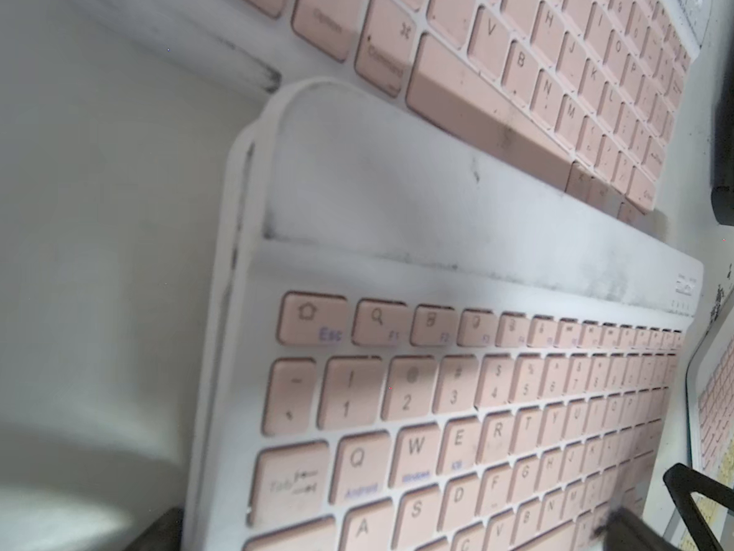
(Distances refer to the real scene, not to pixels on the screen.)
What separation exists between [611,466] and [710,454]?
0.262 meters

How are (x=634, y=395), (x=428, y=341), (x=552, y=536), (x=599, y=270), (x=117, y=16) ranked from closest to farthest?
(x=117, y=16)
(x=428, y=341)
(x=599, y=270)
(x=552, y=536)
(x=634, y=395)

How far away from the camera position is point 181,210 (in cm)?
8.7

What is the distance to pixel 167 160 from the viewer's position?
0.085m

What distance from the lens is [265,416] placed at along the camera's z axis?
0.264 feet

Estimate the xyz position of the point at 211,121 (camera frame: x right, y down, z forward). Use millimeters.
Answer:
(-31, -29, 87)

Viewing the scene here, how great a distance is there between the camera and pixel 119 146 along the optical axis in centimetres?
8.0

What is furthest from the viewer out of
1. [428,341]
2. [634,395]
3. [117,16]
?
[634,395]

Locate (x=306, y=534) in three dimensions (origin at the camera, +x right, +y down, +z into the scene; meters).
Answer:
(-0.013, 0.053, 0.090)

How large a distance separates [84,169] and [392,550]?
106mm

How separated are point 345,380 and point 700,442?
397 millimetres

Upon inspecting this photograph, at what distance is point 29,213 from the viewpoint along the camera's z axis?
0.074 meters

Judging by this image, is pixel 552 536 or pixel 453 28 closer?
pixel 453 28

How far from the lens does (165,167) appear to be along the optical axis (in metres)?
0.085

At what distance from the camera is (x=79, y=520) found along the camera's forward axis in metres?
0.085

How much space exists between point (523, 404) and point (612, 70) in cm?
13.1

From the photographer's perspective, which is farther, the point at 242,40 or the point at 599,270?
the point at 599,270

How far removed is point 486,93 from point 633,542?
4.46 inches

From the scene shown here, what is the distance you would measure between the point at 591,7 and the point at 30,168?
0.575 ft

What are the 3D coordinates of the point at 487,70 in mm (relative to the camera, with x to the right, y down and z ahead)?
(36, -57, 125)

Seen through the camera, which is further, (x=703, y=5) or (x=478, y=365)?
(x=703, y=5)

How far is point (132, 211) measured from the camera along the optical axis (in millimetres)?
83

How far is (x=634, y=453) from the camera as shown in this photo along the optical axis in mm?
208
